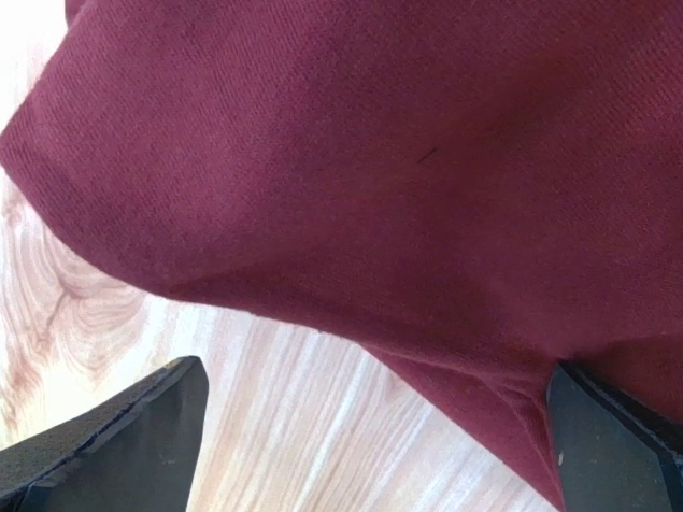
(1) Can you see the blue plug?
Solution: no
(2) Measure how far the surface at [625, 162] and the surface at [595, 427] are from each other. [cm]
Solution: About 4.4 centimetres apart.
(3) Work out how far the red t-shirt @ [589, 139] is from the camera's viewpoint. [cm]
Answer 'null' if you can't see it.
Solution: 11.0 centimetres.
